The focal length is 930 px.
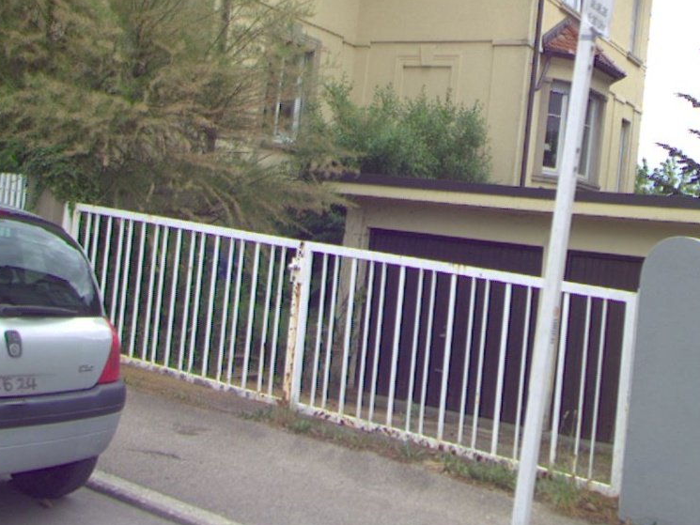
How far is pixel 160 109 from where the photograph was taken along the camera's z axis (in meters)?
8.72

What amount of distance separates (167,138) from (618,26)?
549 cm

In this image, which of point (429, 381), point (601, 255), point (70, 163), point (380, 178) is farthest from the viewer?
point (380, 178)

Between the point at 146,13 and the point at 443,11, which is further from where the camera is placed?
the point at 443,11

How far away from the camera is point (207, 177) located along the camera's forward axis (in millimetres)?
9041

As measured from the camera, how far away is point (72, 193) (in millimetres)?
8282

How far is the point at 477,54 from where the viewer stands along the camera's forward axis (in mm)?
17183

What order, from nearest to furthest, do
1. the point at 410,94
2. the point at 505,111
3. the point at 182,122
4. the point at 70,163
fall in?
the point at 70,163 → the point at 182,122 → the point at 505,111 → the point at 410,94

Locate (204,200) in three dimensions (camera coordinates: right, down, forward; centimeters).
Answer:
(-144, -60, 936)

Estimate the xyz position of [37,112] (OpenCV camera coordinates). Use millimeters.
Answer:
(-2717, -1276, 8233)

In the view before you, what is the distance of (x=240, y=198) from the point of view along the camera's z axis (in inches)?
365

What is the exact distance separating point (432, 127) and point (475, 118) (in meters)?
1.27

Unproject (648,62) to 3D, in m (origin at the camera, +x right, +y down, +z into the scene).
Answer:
(7.58, -4.87, 22.80)

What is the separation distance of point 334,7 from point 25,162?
9.78m

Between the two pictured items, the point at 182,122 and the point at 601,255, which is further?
the point at 601,255

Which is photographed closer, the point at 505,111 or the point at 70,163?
the point at 70,163

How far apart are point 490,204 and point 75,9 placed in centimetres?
519

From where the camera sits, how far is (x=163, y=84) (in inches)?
347

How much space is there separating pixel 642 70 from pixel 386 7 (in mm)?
7720

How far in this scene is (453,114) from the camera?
16.7 m

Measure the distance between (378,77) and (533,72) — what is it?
10.7ft

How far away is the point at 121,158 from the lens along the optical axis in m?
8.19

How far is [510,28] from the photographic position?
16.8 meters
